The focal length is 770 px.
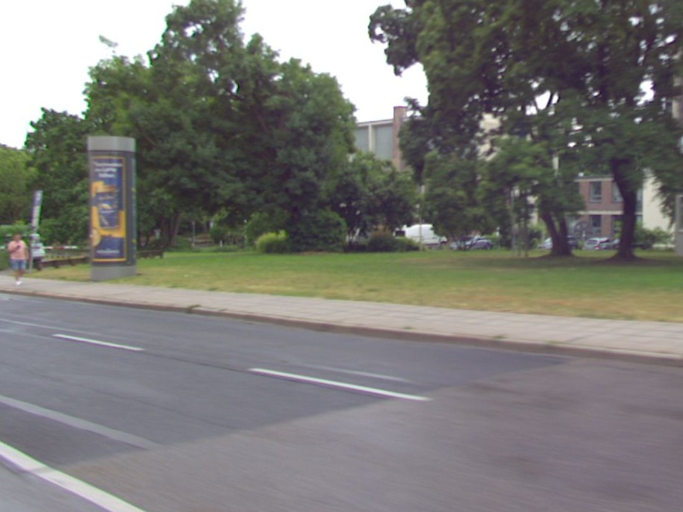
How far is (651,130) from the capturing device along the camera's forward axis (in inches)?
731

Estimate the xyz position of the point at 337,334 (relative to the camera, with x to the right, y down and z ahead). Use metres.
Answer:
(-0.03, 1.27, 13.14)

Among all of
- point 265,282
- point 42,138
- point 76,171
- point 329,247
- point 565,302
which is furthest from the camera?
point 42,138

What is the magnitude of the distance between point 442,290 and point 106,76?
2849 centimetres

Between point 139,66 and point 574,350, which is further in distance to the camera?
point 139,66

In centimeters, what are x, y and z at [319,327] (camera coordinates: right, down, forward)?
(-34, 123, 1402)

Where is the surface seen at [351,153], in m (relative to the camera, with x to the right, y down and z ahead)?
(0.75, -6.28, 49.11)

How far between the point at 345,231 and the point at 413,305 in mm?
27985

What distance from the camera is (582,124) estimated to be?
21723 millimetres

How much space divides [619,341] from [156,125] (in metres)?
32.8

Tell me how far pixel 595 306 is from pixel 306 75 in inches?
1400

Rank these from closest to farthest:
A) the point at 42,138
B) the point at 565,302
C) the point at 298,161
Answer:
the point at 565,302 < the point at 298,161 < the point at 42,138

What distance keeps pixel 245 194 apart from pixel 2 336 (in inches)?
1069

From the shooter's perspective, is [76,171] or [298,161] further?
[76,171]

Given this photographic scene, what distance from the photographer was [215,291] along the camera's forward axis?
2173cm

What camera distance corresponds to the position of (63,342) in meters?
12.9

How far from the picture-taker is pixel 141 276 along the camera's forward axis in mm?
27943

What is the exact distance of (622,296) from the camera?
13449 mm

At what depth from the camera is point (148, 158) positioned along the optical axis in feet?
129

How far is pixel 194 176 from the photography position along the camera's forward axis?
1570 inches

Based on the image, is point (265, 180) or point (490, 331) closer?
point (490, 331)

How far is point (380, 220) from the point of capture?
48.4 m

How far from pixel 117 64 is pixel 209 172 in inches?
258
